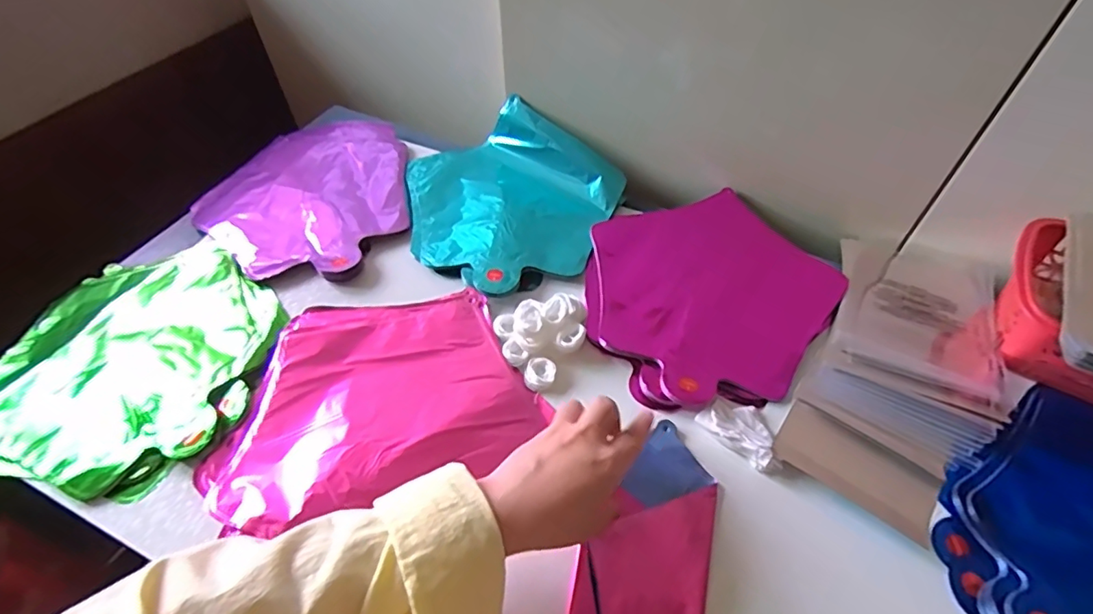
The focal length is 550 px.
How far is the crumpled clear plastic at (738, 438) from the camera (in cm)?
42.3
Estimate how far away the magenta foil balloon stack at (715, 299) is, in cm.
51.5
